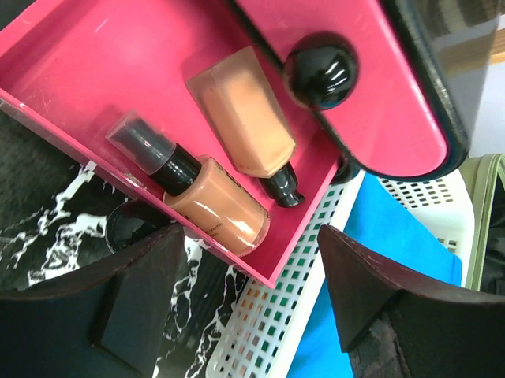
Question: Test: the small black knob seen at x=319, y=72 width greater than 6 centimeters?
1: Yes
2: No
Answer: 2

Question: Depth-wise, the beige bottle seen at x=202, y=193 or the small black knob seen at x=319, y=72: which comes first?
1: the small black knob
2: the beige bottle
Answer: 1

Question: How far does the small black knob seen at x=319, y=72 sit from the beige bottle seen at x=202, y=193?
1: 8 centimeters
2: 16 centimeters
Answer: 1

